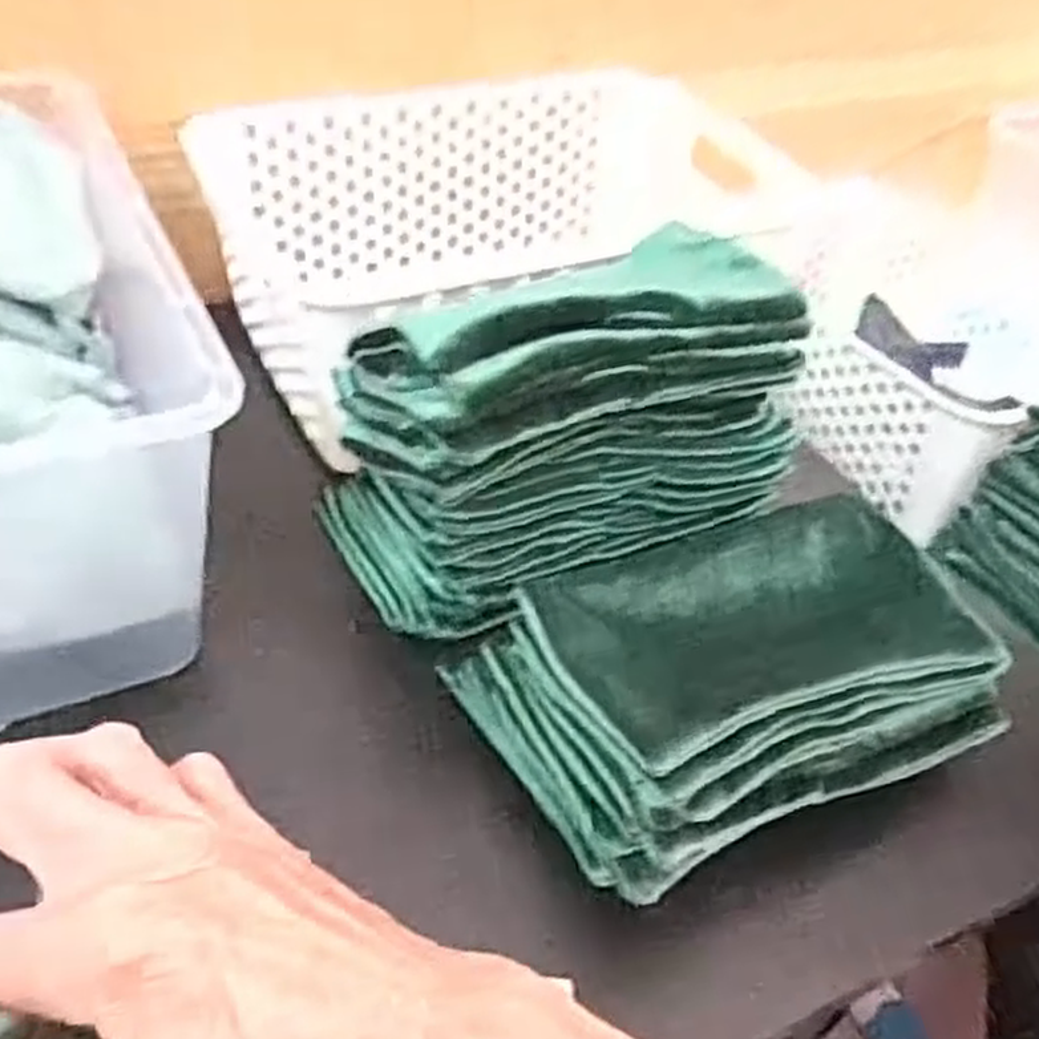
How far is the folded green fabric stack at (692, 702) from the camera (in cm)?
39.9
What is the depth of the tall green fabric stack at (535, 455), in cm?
45.7
